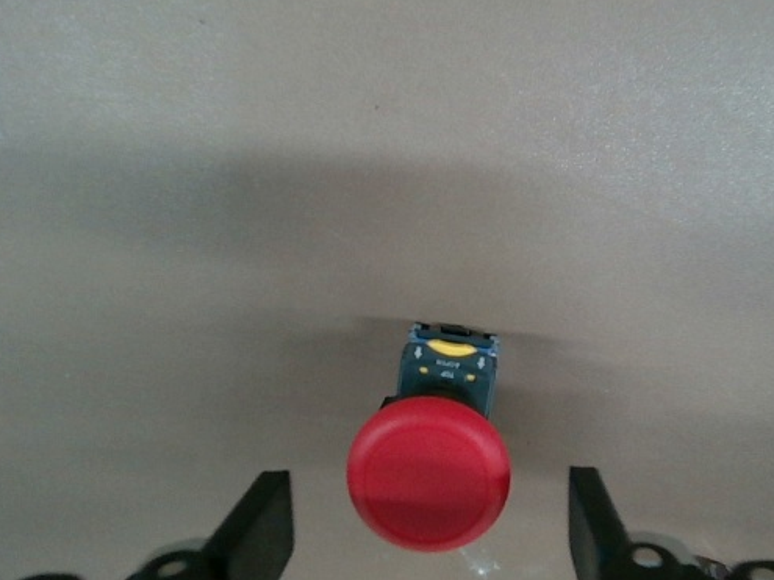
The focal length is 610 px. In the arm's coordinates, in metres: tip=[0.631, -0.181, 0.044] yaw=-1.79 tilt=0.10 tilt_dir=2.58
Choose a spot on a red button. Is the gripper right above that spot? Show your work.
Red button: pixel (430, 474)
Where the gripper would land: (431, 493)
Offset right in the image ≈ 0.002 m
Offset up in the image ≈ 0.019 m
Image right, in the arm's axes = (cos(yaw), sin(yaw)) = (cos(-1.79), sin(-1.79)) = (-0.217, -0.976)
Image up, in the arm's axes = (-sin(yaw), cos(yaw)) = (0.976, -0.217)
Move = offset right × image right + offset up × image up = 0.002 × (-0.217, -0.976) + 0.019 × (0.976, -0.217) = (0.018, -0.006) m
Target = tip + move = (0.631, -0.181) + (0.018, -0.006) = (0.649, -0.187) m
Distance to move = √(0.018² + (-0.006)²) = 0.019 m
Lined up (within 0.02 m)? 0.019 < 0.02, so yes
